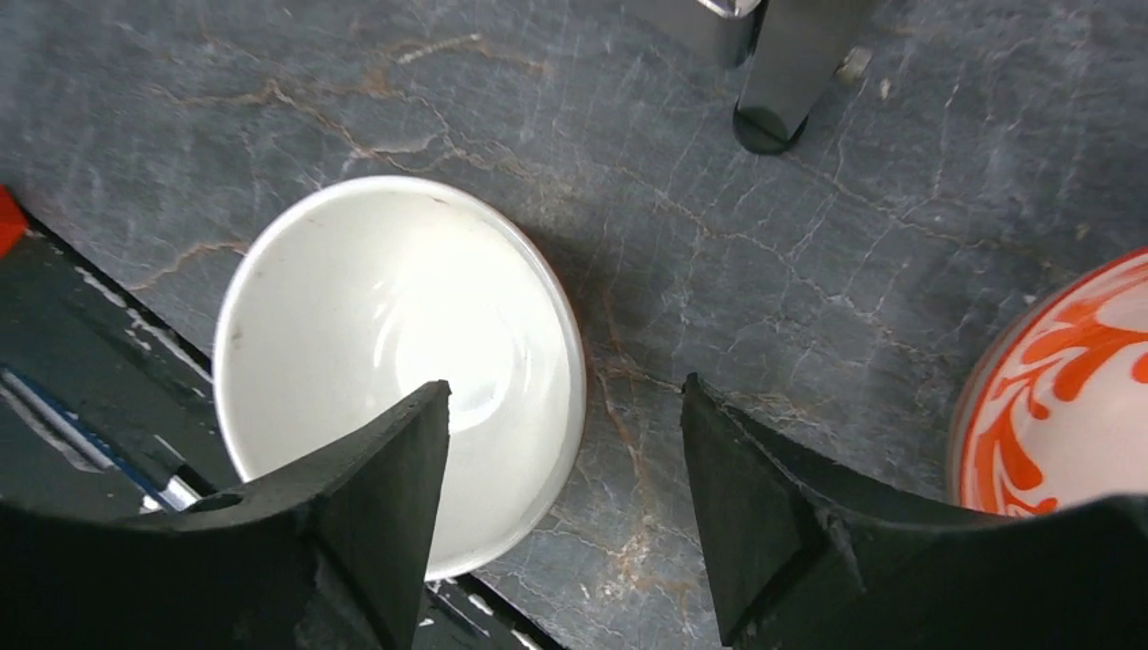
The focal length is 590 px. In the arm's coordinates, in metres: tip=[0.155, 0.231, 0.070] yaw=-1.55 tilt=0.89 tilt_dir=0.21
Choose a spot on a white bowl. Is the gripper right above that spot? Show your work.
White bowl: at (395, 291)
Spot straight below the gripper: (604, 370)
Error right in the picture ≈ -0.071 m
Error up in the picture ≈ 0.027 m
Picture right, in the arm's axes = (cos(yaw), sin(yaw)) = (cos(-1.55), sin(-1.55)) = (0.021, -1.000)
Picture up, in the arm's axes = (-sin(yaw), cos(yaw)) = (1.000, 0.021)
Move = error right × picture right + error up × picture up = -0.071 × (0.021, -1.000) + 0.027 × (1.000, 0.021) = (0.026, 0.072) m
New position = tip + move = (0.155, 0.231) + (0.026, 0.072) = (0.181, 0.303) m
Distance to move = √(0.026² + 0.072²) = 0.077 m
Lined up (within 0.02 m)? 0.077 ≥ 0.02, so no
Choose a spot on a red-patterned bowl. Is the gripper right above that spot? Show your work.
Red-patterned bowl: at (1049, 420)
Spot straight below the gripper: (604, 370)
Error right in the picture ≈ 0.133 m
Error up in the picture ≈ -0.011 m
Picture right, in the arm's axes = (cos(yaw), sin(yaw)) = (cos(-1.55), sin(-1.55)) = (0.021, -1.000)
Picture up, in the arm's axes = (-sin(yaw), cos(yaw)) = (1.000, 0.021)
Move = error right × picture right + error up × picture up = 0.133 × (0.021, -1.000) + (-0.011) × (1.000, 0.021) = (-0.008, -0.133) m
New position = tip + move = (0.155, 0.231) + (-0.008, -0.133) = (0.147, 0.098) m
Distance to move = √((-0.008)² + (-0.133)²) = 0.133 m
Lined up (within 0.02 m)? 0.133 ≥ 0.02, so no
